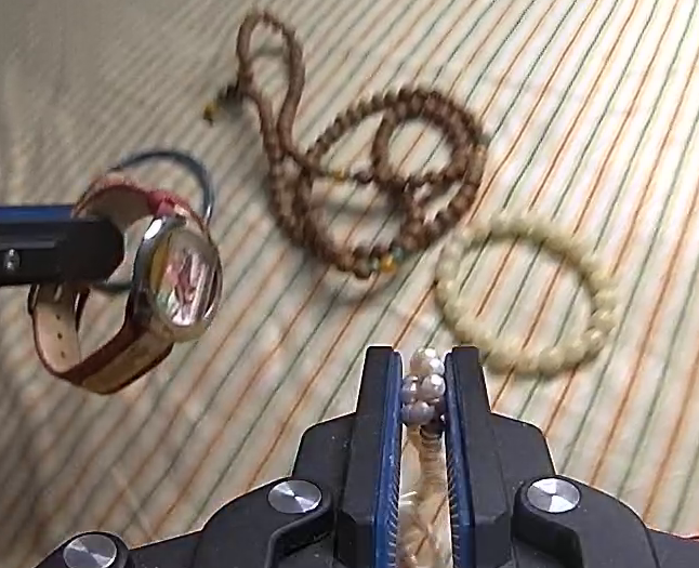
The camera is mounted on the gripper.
Q1. Distance of pixel (155, 35) relative to pixel (351, 540) (m)? Roughly is fine. Return JSON.
A1. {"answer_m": 0.32}

Q2. Distance of pixel (649, 421) relative to pixel (103, 233) (m)? Roughly is fine. Return JSON.
A2. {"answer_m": 0.17}

Q3. Distance of pixel (155, 71) relative to pixel (26, 485) (m)? Roughly is fine. Return JSON.
A3. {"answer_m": 0.21}

Q4. How far back from the lens is pixel (155, 35) (m)? Roughly is fine. Return JSON.
A4. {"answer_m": 0.34}

